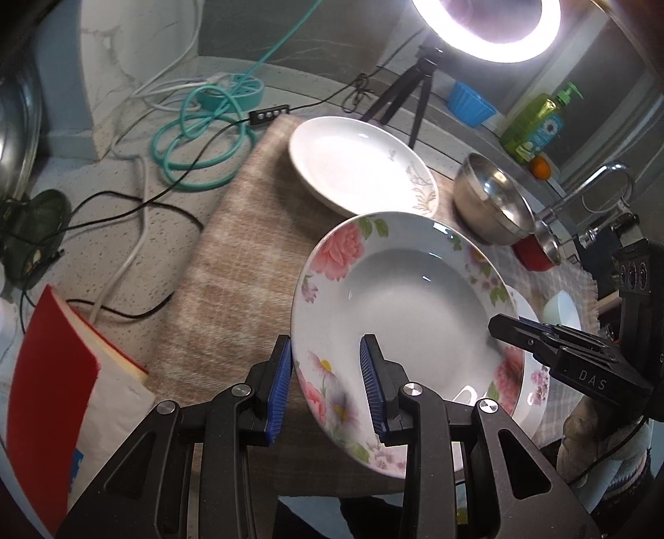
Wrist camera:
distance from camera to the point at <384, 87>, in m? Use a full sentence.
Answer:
From the viewpoint of this photo, the point at <384, 87> is 0.382 meters away.
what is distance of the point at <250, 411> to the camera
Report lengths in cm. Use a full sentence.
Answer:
The distance between the lens and the point at <250, 411> is 7.3 centimeters.
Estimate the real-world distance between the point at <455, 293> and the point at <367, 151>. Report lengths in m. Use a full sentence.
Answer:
Measured point to point, the point at <455, 293> and the point at <367, 151> are 0.220 meters apart.
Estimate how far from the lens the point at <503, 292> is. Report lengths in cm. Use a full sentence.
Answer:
The z-distance from the camera to the point at <503, 292> is 17.0 centimeters.
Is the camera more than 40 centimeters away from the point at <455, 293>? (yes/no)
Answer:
No.
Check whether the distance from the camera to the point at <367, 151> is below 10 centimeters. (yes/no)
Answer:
No.
